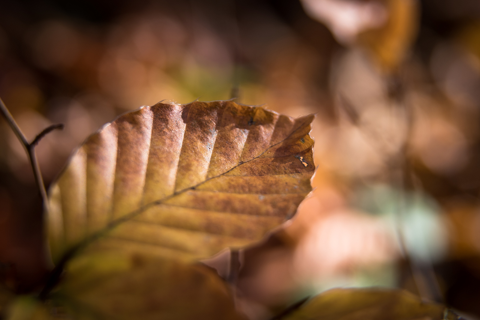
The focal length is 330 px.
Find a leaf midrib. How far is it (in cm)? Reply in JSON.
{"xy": [128, 217], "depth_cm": 7.0}
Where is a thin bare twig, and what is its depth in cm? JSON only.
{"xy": [46, 133], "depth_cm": 7.4}
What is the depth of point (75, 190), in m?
0.069
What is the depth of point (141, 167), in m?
0.070
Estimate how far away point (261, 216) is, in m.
0.069
